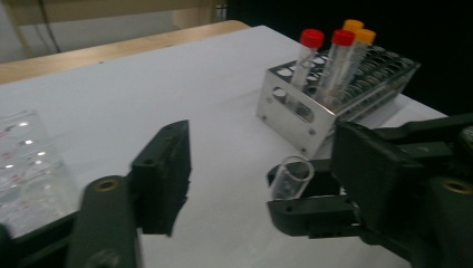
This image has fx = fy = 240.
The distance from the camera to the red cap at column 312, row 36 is 0.239 m.
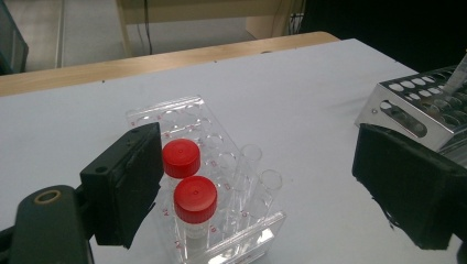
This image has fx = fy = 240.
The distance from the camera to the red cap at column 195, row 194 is 0.113 m.
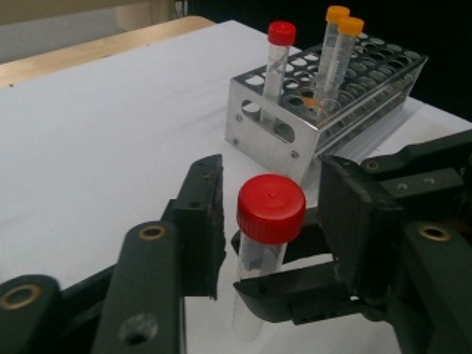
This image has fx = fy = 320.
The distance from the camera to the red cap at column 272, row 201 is 0.102 m.
